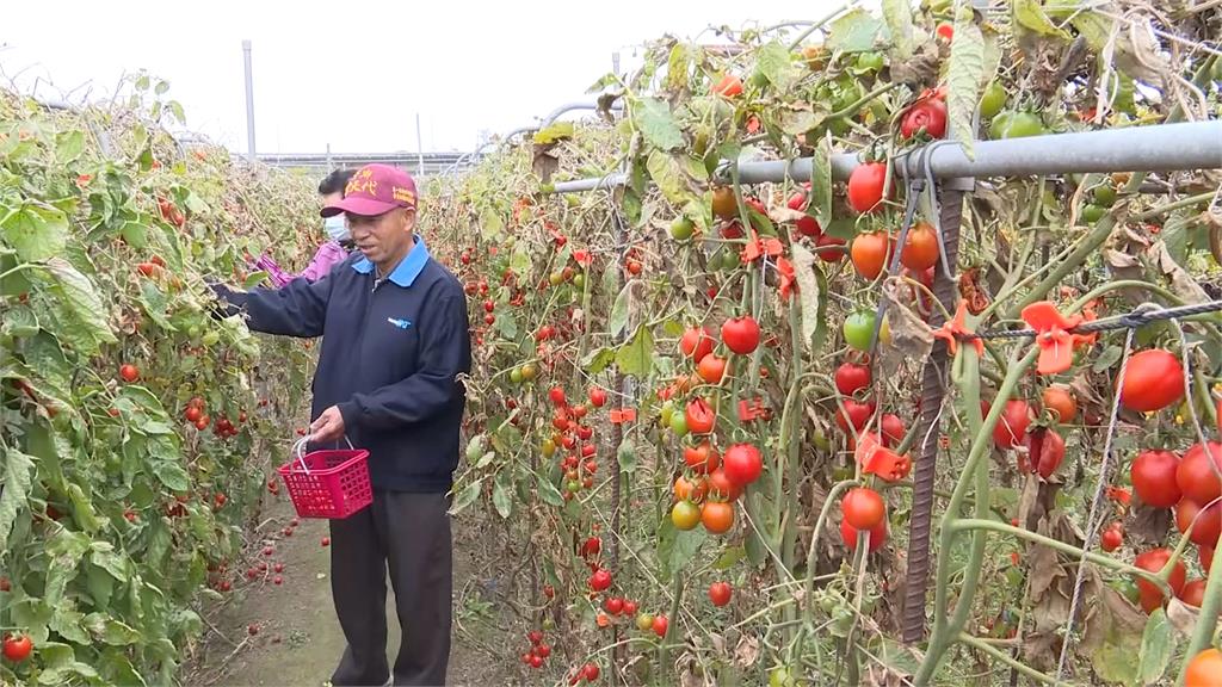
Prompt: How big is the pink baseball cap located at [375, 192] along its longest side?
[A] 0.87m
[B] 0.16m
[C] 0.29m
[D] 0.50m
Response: C

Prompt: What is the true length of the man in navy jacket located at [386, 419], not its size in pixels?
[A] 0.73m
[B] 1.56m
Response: B

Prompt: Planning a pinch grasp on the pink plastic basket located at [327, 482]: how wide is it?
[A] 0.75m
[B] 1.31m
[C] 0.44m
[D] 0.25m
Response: D

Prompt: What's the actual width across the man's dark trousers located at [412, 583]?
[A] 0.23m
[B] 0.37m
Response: B

